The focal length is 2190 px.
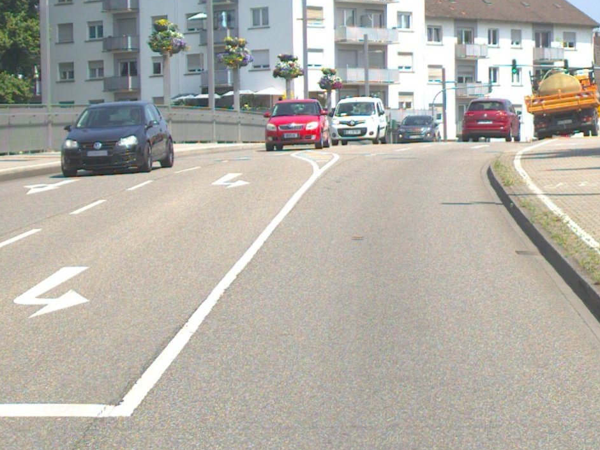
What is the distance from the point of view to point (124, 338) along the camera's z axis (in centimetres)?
1596

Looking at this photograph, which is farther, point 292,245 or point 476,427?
point 292,245

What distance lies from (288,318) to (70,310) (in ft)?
6.12

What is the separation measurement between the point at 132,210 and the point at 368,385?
57.5ft

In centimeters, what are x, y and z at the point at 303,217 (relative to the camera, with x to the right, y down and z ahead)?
(5, -11, 2934)

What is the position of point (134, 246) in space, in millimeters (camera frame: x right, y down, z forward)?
(-1876, 237, 24886)

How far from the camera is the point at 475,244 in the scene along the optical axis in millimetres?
25307

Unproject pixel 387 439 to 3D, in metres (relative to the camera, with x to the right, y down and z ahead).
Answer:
(0.45, 1.11, 11.42)

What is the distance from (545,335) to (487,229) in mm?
10866

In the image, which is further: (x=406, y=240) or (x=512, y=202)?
(x=512, y=202)

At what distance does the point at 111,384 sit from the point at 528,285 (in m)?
7.92

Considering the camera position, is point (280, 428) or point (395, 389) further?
point (395, 389)

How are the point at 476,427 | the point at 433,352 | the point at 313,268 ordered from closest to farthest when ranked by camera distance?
1. the point at 476,427
2. the point at 433,352
3. the point at 313,268

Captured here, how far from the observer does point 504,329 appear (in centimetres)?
1688

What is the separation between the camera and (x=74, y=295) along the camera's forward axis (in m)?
19.4

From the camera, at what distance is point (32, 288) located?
20.1 meters

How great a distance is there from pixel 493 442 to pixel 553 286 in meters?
9.28

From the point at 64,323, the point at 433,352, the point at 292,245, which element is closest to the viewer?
the point at 433,352

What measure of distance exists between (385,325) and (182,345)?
7.02 ft

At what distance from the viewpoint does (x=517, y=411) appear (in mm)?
12480

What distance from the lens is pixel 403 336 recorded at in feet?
53.3

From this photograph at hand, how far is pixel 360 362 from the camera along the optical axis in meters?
14.6

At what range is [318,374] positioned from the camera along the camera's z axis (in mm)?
14081
